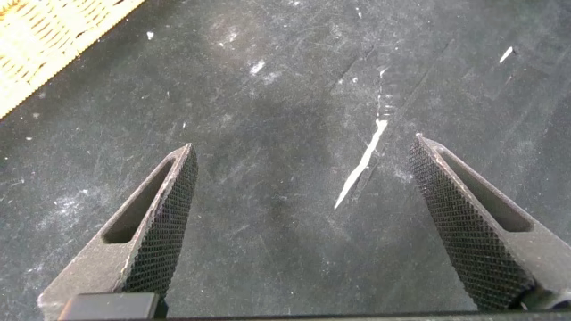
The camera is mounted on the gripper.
### Tell me how far into the scene pixel (x=335, y=184) sits, measured from the camera.
[A] 0.221 metres
[B] 1.152 metres
[C] 0.665 metres
[D] 0.383 metres
A

### Is pixel (x=134, y=106) nearer than 0.11 metres to the camera or not?
[A] No
[B] Yes
A

### What's the as-the-crow-flies distance from pixel (x=335, y=184) to pixel (x=37, y=121)?
[A] 0.224 metres
[B] 0.491 metres
A

